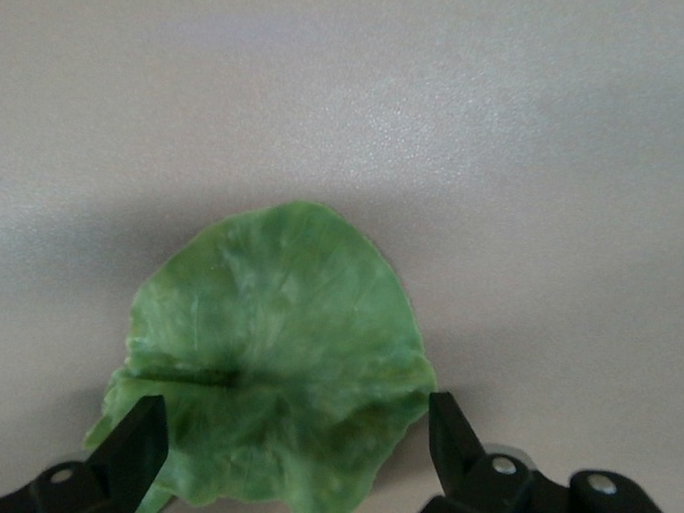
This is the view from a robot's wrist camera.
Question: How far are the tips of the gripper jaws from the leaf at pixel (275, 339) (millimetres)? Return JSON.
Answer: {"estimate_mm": 27}

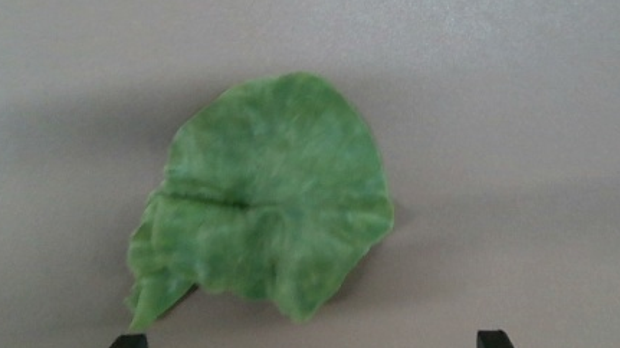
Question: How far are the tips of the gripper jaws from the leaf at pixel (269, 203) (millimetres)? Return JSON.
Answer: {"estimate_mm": 104}

